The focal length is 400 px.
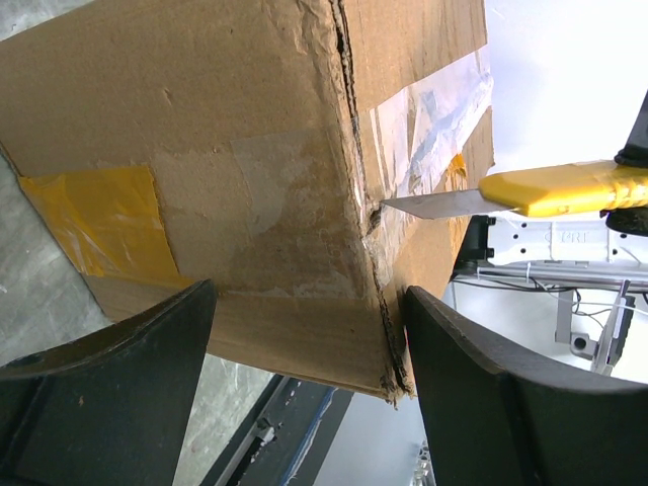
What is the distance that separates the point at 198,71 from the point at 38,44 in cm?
7.1

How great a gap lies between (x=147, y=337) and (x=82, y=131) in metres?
0.091

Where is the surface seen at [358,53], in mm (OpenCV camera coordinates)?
(9, -48, 99)

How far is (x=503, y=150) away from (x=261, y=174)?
799 millimetres

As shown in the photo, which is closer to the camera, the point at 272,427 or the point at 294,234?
the point at 294,234

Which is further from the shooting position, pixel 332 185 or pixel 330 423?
pixel 330 423

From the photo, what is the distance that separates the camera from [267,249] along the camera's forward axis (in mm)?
126

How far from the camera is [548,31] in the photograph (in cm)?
65.6

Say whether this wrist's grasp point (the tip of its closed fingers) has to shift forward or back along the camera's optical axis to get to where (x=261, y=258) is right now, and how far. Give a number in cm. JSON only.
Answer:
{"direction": "back", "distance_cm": 2.0}

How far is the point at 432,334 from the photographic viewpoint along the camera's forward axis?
0.109 metres

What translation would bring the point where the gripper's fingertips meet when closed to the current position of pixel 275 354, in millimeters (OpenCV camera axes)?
(-12, 25, 5)

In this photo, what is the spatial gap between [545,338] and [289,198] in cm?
112.2

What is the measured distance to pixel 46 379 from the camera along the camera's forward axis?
61 millimetres

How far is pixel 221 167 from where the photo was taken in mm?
118

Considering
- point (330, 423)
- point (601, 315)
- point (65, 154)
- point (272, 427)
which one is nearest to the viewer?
point (65, 154)

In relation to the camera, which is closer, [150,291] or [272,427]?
[150,291]

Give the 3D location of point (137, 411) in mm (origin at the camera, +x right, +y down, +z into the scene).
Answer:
(-42, 38, 90)

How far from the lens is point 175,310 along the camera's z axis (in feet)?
0.369

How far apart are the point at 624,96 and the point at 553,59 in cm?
13.2

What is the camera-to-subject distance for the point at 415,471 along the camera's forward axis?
2.637ft

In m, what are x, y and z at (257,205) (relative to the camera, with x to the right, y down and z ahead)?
(-0.019, -0.012, 0.119)

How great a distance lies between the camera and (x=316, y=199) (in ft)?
0.358

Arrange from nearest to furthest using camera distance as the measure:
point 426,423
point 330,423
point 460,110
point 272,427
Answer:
point 426,423, point 460,110, point 272,427, point 330,423

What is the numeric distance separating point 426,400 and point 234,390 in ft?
0.823

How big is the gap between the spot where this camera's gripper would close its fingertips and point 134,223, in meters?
0.074

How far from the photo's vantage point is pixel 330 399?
464mm

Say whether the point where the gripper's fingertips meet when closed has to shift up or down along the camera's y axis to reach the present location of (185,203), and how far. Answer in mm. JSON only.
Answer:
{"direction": "up", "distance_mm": 32}
